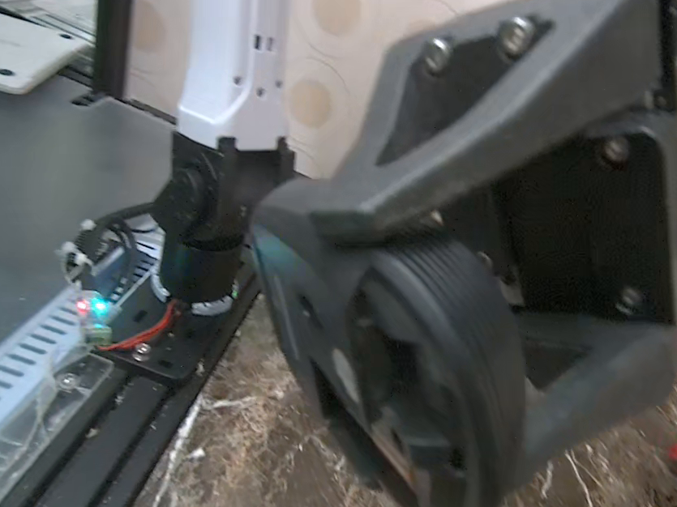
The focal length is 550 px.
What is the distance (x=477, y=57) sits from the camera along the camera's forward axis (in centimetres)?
12.6

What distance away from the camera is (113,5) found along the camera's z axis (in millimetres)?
706

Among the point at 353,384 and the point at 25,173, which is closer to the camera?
the point at 353,384

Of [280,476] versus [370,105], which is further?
[280,476]

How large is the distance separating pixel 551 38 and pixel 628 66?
0.057 feet

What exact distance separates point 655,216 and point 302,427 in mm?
333

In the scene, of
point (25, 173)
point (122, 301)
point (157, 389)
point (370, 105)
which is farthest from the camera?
point (25, 173)

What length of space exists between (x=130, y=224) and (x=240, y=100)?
17.5cm

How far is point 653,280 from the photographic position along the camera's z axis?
133mm

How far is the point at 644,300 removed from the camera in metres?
0.14

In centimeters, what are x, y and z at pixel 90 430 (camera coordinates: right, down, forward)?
(-15.7, 10.8, 36.2)

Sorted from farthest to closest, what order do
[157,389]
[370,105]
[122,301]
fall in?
1. [122,301]
2. [157,389]
3. [370,105]

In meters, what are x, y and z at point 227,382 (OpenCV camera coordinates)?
(-0.084, 0.095, 0.429)

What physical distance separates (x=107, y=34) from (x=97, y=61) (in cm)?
3.6

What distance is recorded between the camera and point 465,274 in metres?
0.09

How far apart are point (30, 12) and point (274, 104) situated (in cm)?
69.3

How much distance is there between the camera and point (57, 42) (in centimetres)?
77.0

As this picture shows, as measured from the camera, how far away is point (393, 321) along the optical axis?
89 millimetres

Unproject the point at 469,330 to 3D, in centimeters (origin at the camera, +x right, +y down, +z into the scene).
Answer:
(2.1, 1.1, 8.3)

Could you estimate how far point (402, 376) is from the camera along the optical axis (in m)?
0.09

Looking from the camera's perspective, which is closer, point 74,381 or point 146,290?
point 74,381

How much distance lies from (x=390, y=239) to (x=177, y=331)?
0.38m

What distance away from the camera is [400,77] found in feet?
0.42
